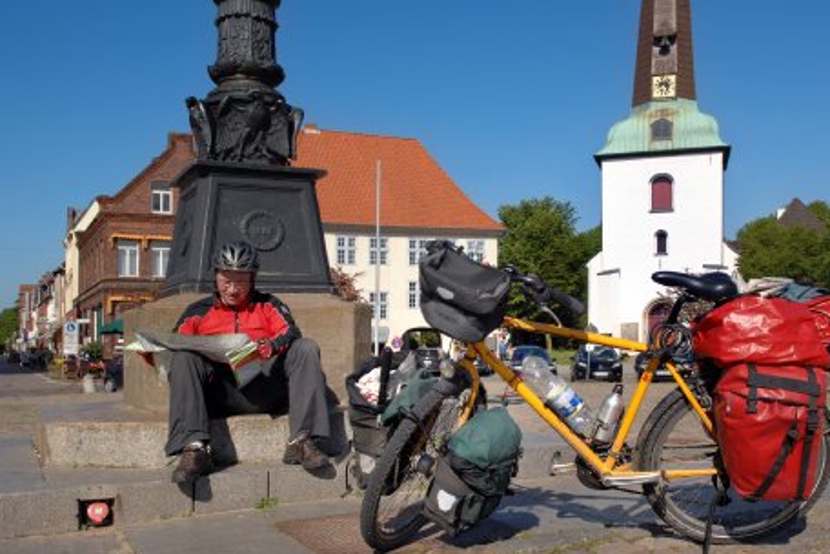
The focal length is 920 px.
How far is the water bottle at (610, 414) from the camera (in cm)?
475.8
